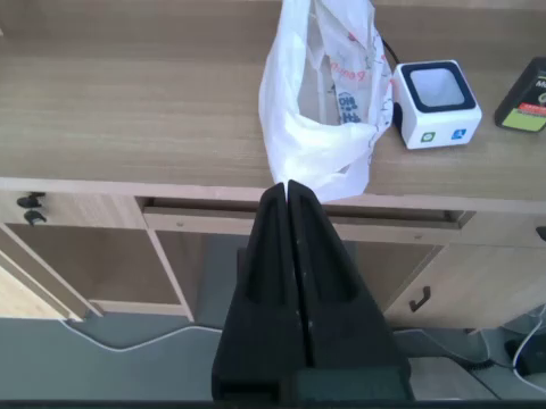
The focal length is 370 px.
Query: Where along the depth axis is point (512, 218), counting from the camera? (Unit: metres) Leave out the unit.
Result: 0.585
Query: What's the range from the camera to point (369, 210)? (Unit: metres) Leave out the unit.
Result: 0.614
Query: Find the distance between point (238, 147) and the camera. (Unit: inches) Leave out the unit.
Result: 21.6
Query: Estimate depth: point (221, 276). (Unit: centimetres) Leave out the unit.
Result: 119.8
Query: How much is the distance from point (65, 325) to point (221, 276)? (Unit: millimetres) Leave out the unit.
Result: 477
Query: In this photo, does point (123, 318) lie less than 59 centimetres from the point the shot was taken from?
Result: No
